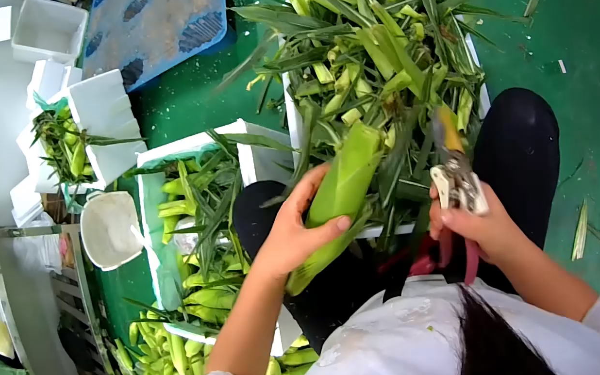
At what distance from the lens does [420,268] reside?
0.611m

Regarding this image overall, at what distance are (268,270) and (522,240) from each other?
302 millimetres

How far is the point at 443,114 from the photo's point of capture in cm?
28.1

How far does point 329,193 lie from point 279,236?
8.3 centimetres

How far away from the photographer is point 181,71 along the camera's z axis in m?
1.210

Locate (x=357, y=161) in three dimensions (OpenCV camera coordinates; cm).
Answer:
(5.8, -2.6, 29.8)

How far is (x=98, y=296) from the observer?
1.657 metres

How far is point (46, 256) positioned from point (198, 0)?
6.296ft

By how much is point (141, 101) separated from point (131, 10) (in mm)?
522

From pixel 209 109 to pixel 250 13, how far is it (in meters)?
0.588

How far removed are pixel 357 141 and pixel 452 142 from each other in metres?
0.102

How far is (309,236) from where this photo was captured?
342 millimetres

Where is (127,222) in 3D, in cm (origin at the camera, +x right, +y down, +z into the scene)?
(-92.6, 20.7, 141.2)

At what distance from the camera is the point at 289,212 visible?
364 mm

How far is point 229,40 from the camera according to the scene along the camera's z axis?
1.089m

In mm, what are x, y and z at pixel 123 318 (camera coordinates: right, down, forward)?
(-1118, 877, 1544)

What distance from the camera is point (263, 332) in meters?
0.381

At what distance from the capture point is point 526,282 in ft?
0.874
